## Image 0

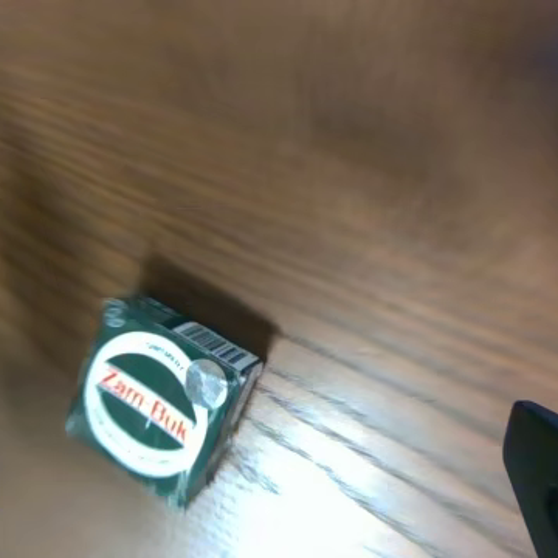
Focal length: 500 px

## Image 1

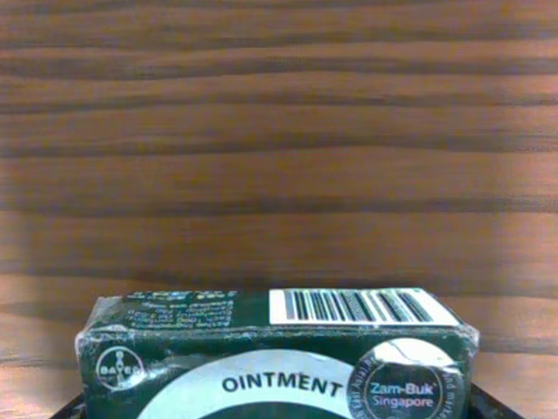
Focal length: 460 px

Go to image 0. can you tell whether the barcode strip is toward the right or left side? left
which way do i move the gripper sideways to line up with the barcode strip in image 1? right
